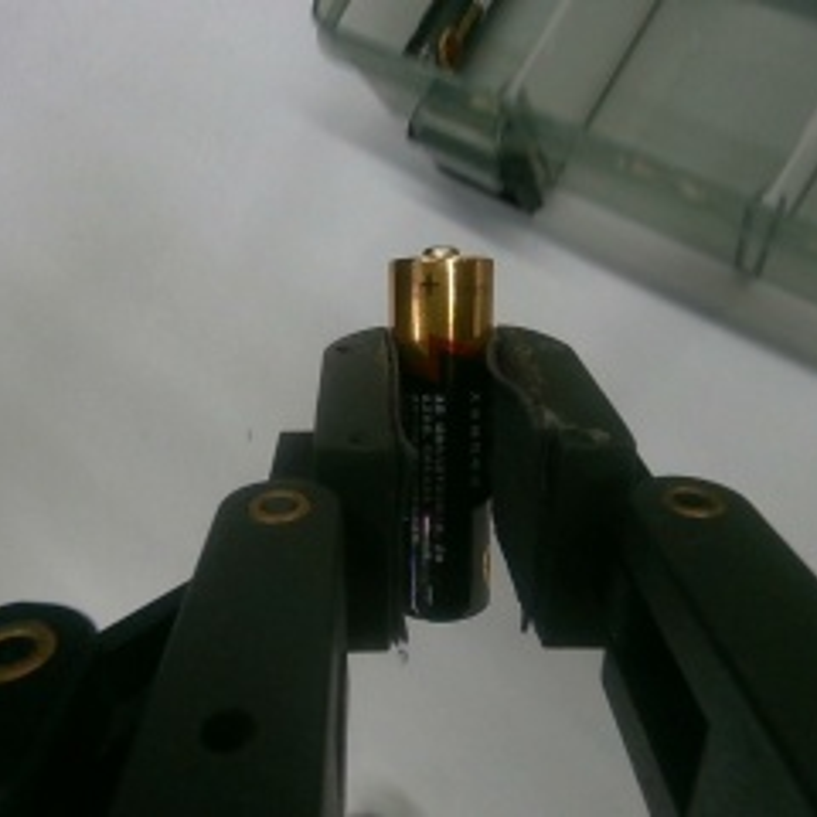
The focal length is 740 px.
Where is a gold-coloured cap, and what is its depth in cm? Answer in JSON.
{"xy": [440, 280], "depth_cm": 8.6}
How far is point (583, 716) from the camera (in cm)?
15.7
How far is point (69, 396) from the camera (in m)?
0.218
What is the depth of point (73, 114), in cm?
23.1
